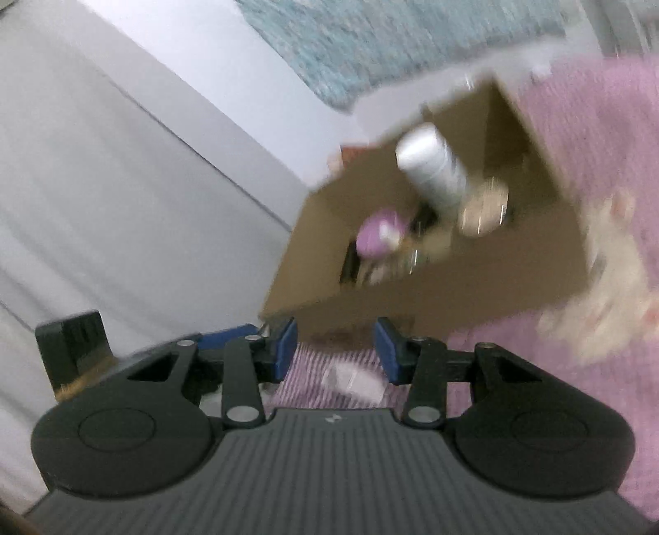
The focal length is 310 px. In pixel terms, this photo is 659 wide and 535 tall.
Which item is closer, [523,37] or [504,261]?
[504,261]

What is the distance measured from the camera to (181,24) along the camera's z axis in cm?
84.3

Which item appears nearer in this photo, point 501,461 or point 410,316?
point 501,461

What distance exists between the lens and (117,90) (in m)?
0.908

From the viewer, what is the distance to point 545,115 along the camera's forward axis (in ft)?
1.043

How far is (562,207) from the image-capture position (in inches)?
5.58

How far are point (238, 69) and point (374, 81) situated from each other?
608mm

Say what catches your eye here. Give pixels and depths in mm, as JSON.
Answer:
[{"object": "box", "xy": [433, 280], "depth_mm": 213}]

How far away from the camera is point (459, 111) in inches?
12.14

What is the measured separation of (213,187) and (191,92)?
1.363ft

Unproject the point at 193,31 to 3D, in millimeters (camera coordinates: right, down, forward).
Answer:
(-574, -893, 882)

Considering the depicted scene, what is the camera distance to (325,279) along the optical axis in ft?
1.300

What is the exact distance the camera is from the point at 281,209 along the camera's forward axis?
1276mm

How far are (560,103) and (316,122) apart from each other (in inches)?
43.48

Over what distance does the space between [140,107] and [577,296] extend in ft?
4.783

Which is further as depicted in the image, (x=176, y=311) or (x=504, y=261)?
(x=176, y=311)

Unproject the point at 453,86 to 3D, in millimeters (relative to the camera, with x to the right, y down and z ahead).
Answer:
(514, -755, 1155)

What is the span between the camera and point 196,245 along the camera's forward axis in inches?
44.70
